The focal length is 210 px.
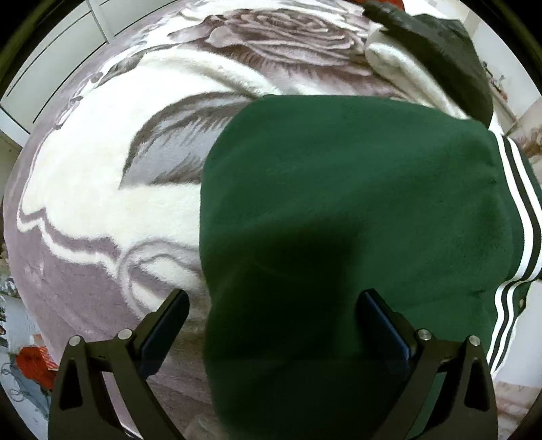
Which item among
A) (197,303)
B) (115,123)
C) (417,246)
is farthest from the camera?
(115,123)

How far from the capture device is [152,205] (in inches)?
6.89

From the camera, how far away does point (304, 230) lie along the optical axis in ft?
0.368

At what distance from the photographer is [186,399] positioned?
13.9 centimetres

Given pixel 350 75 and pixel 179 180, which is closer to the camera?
pixel 179 180

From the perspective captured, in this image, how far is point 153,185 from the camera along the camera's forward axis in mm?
179

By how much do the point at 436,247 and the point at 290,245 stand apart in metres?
0.096

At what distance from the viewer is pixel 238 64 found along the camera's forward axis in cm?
19.4

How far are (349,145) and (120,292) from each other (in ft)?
0.759

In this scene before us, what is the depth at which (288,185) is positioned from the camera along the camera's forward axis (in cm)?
12.1

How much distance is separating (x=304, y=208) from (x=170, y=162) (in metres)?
0.150

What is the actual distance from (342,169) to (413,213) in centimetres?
5.4

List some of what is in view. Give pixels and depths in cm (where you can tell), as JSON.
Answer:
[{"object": "dark green jacket", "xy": [339, 203], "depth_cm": 11.3}, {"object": "dark garment", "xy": [440, 44]}]

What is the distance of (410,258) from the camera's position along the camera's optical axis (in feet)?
0.339

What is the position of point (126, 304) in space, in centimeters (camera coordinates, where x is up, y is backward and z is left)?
(-7.0, -15.4, 13.8)

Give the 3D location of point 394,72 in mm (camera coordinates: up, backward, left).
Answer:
(263, -226, -204)

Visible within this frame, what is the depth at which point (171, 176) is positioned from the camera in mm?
182

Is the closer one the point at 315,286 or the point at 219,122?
the point at 315,286
